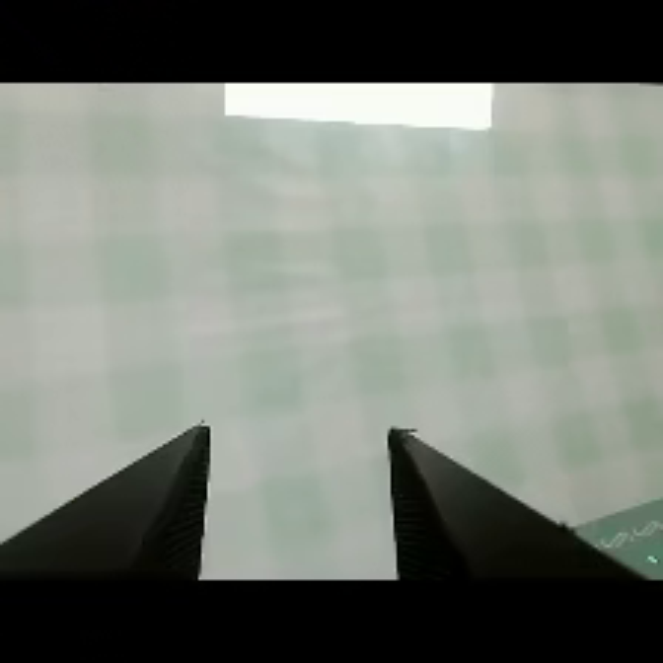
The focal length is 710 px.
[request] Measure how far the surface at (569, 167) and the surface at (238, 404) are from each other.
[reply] approx 35.9 centimeters
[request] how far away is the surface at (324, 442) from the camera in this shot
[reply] Roughly 43.5 centimeters.
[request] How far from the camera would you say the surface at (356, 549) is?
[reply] The surface at (356, 549) sits about 42.5 centimeters away.
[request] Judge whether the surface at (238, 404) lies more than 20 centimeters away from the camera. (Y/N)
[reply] Y
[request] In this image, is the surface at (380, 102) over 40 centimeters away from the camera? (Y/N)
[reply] Y
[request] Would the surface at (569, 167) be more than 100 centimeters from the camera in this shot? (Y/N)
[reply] N
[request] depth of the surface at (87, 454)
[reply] Roughly 37.8 centimeters.
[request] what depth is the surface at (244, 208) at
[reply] Approximately 45.4 centimeters.
